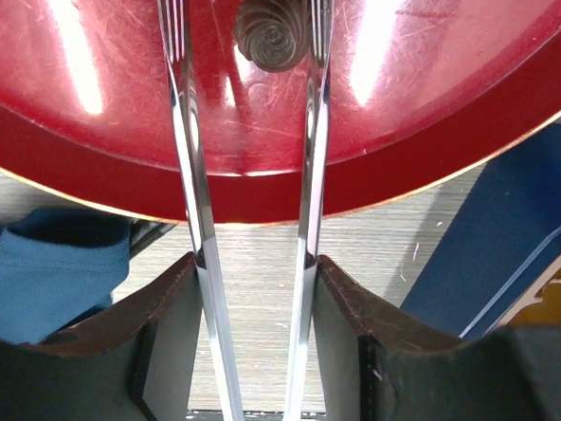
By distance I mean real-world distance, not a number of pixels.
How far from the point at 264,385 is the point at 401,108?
299mm

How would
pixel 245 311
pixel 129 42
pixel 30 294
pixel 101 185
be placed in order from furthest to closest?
pixel 245 311 > pixel 30 294 > pixel 101 185 > pixel 129 42

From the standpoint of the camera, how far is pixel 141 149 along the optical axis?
0.18 m

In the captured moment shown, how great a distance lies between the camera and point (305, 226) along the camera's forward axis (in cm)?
13.2

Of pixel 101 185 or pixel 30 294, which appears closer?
pixel 101 185

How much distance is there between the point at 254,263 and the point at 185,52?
15.9 cm

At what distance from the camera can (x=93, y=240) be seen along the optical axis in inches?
8.29

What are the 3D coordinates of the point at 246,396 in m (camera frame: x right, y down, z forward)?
(-0.033, 0.183, 0.400)

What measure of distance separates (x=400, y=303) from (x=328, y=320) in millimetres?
203

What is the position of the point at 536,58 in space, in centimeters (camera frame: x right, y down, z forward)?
(9.6, -5.7, 15.7)

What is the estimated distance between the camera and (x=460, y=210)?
0.22m

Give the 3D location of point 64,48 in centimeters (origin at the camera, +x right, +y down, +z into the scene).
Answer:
(-8.2, -6.2, 15.1)

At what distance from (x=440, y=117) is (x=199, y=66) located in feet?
0.34

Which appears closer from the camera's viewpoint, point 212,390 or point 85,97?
point 85,97

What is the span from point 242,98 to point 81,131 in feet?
0.24

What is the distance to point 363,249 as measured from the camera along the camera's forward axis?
9.65 inches

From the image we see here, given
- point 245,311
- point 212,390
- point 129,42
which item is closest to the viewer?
point 129,42

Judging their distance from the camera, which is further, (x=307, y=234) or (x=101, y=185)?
(x=101, y=185)

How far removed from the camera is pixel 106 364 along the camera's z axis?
0.176ft

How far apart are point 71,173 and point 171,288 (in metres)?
0.10

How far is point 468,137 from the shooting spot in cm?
16.9

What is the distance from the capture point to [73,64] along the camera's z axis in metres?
0.16

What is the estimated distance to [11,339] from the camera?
0.809 ft
